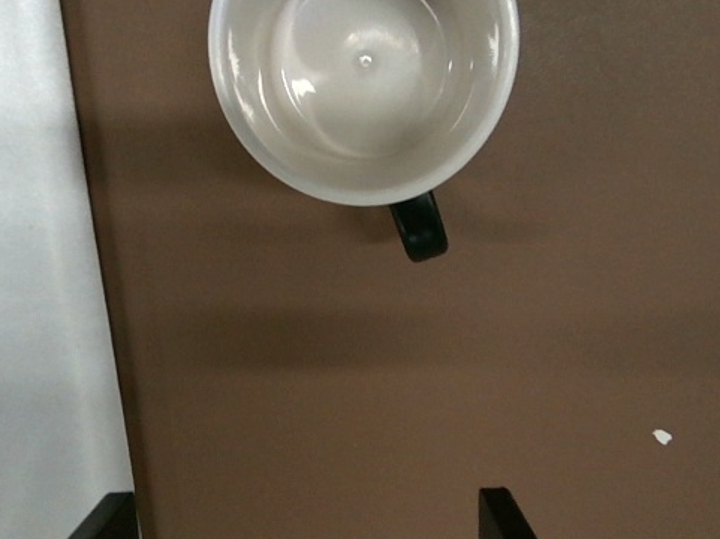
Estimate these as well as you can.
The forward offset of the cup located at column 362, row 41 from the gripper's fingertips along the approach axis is 0.107 metres.
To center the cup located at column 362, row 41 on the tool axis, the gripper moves 0.018 metres to the right and 0.156 metres up.
